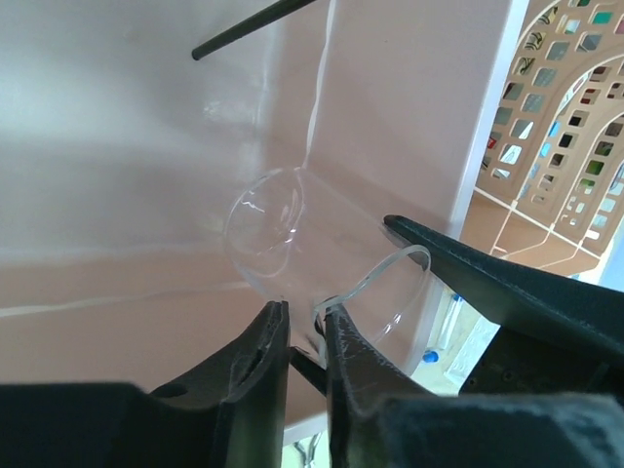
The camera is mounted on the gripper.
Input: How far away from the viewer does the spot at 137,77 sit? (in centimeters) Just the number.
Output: 21.8
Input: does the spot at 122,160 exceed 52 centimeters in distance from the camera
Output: No
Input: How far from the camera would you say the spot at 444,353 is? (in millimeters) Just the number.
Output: 513
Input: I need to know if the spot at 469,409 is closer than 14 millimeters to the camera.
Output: No
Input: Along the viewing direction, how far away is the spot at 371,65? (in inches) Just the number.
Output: 8.0
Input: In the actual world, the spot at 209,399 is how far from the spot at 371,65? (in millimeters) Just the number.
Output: 181
